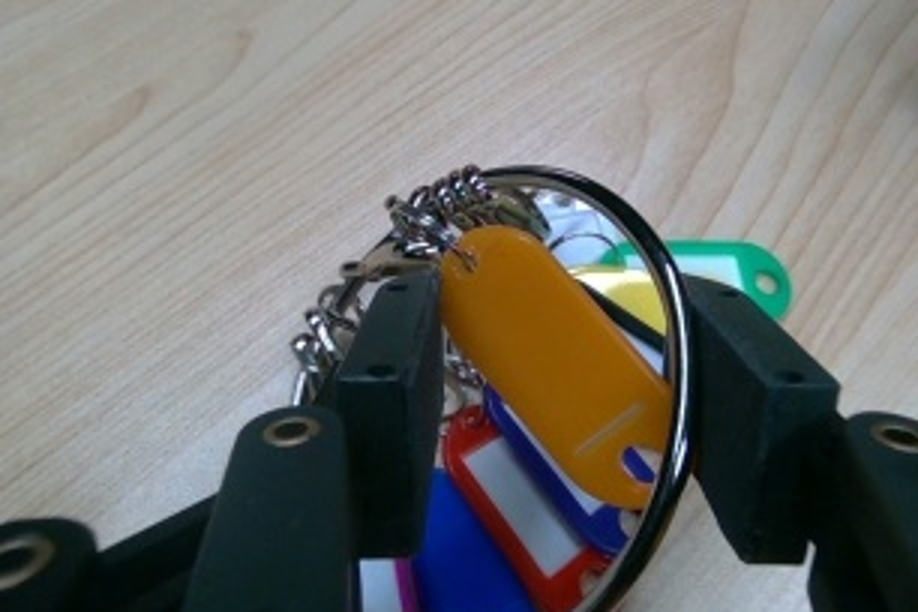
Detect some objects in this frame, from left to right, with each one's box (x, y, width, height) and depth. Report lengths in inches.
- black plastic part: [330, 270, 114, 288], 3.4 in
- black plastic part: [687, 279, 153, 285], 3.3 in

